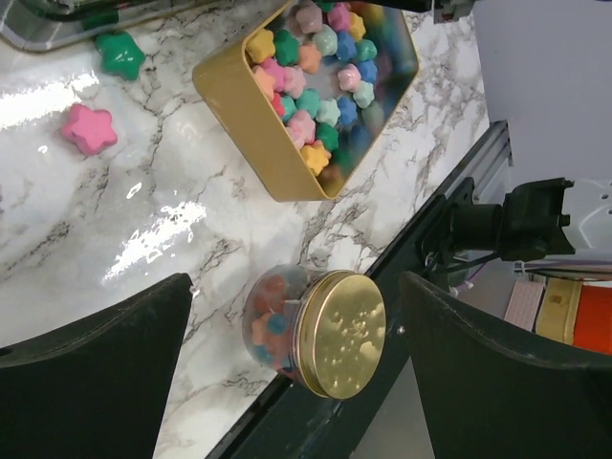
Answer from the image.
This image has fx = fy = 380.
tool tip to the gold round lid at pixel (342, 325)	10.4 centimetres
